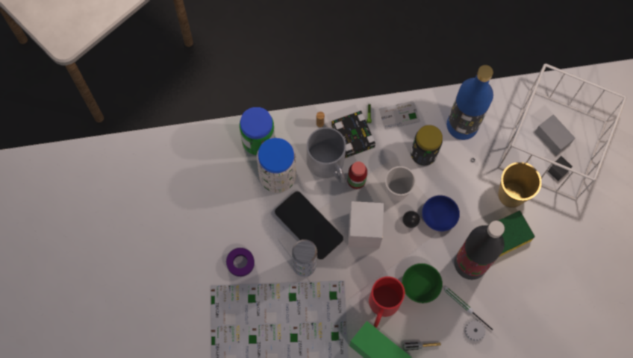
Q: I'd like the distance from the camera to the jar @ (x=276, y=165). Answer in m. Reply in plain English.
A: The jar @ (x=276, y=165) lies at roughly 2.08 m from the camera.
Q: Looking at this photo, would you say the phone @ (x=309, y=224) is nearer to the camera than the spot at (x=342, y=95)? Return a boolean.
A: true
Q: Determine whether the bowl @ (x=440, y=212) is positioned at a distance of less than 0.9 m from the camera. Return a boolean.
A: false
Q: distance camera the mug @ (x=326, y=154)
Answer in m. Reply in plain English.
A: Seen from the camera, the mug @ (x=326, y=154) lies at a depth of 2.24 m.
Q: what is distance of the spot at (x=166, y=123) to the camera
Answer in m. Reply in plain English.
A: The spot at (x=166, y=123) lies at roughly 3.06 m from the camera.
